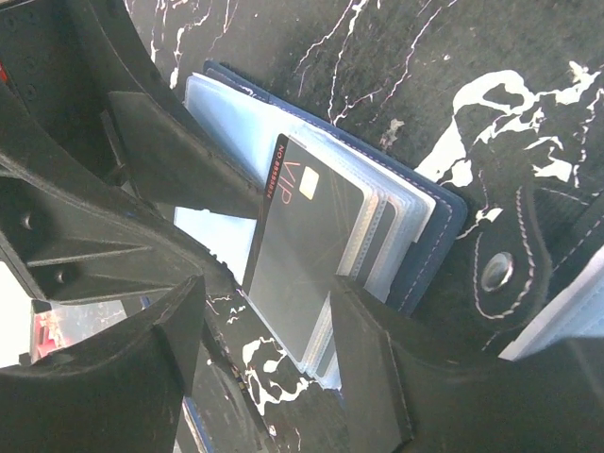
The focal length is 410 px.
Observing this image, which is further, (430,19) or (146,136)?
(146,136)

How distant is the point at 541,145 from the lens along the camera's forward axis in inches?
4.54

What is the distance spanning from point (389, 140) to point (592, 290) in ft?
0.249

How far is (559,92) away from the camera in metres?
0.110

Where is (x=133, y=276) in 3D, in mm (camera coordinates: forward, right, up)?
(165, -70, -21)

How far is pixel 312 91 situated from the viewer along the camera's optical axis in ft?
0.562

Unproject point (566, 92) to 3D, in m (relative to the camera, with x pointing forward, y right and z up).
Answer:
(0.109, 0.068, 0.034)

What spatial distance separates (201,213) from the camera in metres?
0.222

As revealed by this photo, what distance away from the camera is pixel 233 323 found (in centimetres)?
24.9

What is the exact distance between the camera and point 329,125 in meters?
0.164

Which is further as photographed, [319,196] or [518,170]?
[319,196]

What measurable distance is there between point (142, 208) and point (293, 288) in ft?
0.230

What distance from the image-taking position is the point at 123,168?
7.85 inches

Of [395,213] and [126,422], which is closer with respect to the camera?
[126,422]

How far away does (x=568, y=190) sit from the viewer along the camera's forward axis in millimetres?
111

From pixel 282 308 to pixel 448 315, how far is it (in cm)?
7.2

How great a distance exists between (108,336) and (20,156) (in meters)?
0.075

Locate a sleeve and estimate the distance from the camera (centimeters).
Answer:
(301,255), 16.8 centimeters
